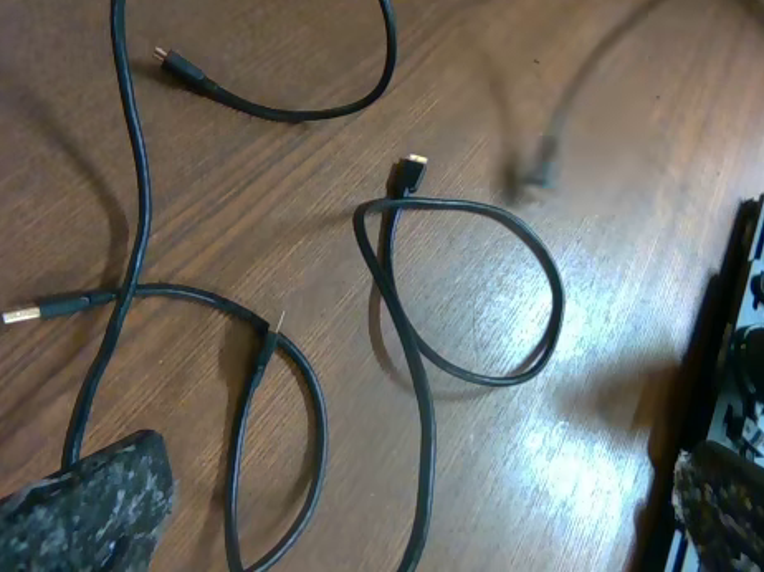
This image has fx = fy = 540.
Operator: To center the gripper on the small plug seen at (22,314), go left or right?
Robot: left
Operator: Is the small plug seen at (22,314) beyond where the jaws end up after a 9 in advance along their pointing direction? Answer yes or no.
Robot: no
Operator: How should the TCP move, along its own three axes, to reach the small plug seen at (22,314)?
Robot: 7.2 in left / 1.9 in down / 5.2 in forward
